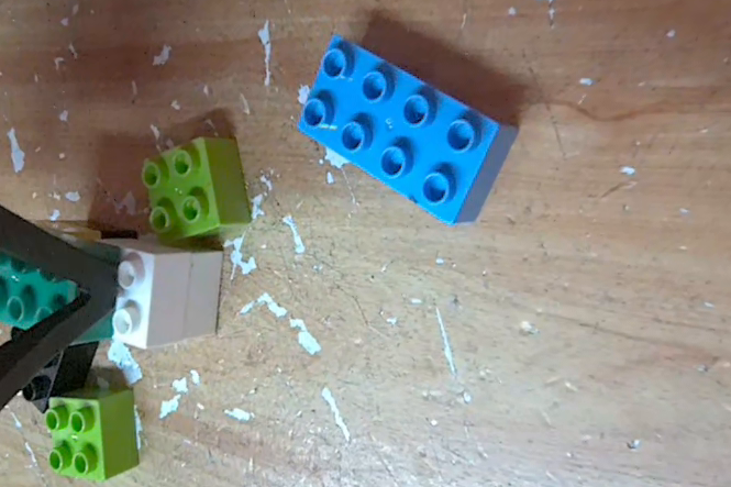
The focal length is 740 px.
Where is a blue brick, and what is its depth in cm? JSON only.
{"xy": [429, 145], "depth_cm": 22.1}
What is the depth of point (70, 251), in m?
0.254
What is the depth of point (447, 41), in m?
0.239
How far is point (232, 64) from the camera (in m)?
0.284
